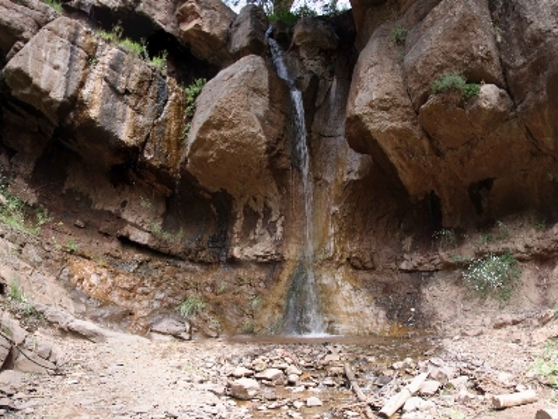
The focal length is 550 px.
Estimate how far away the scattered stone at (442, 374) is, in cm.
619.1
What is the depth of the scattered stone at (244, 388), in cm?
637.7
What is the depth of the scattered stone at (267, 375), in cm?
693.4
